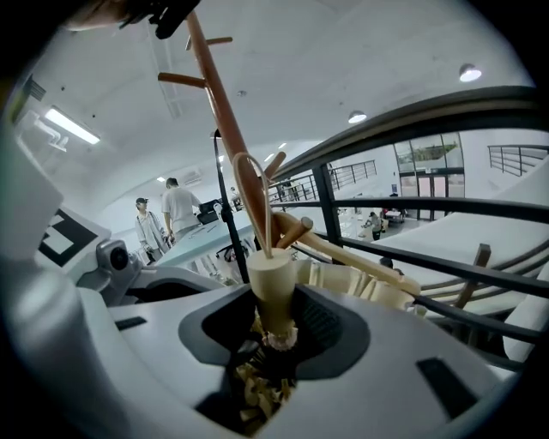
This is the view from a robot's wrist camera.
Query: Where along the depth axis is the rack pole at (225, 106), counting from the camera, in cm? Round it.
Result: roughly 16 centimeters
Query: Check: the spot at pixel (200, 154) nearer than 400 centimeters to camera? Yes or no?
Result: yes
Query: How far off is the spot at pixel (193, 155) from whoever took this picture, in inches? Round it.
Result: roughly 105 inches
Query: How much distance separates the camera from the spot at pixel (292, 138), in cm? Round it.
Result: roughly 322 centimeters
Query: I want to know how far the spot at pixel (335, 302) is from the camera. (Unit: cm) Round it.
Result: roughly 6 centimeters
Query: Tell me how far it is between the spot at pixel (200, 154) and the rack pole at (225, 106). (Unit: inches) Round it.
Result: roughly 135 inches
